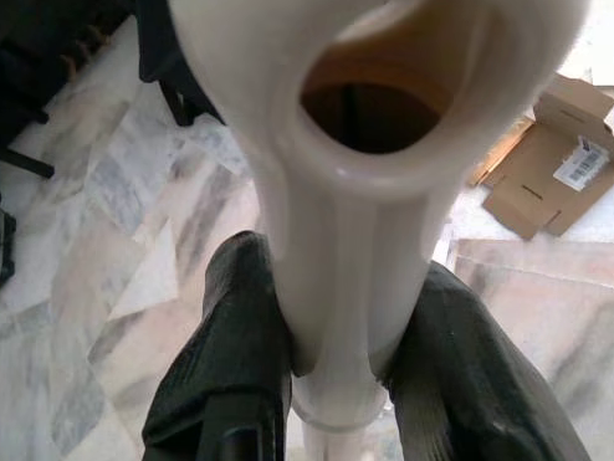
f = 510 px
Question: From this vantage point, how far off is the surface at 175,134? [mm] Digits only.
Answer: 1284

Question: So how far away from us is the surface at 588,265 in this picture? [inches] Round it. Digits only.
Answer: 28

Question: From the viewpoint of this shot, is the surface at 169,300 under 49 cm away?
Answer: nope

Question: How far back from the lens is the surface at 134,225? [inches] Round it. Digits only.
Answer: 50

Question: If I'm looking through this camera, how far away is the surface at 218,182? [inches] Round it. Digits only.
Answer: 45

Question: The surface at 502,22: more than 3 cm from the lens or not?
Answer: yep

